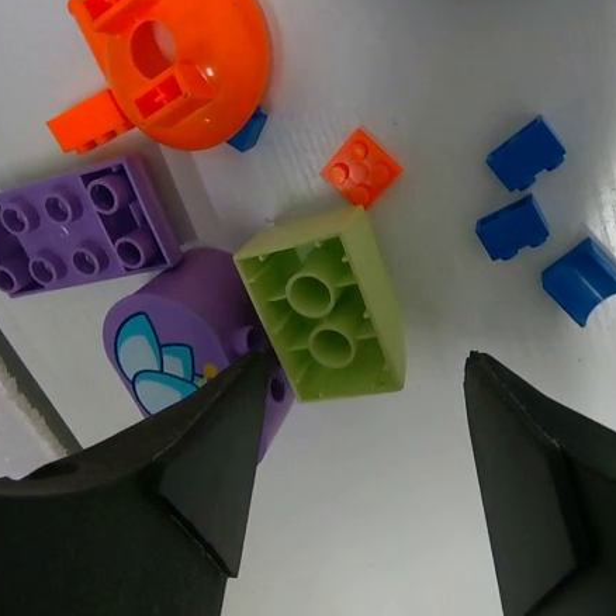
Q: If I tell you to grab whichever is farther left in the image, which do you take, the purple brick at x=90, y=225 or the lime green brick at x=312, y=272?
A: the purple brick
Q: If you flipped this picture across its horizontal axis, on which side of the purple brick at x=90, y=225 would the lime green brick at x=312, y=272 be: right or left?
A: right
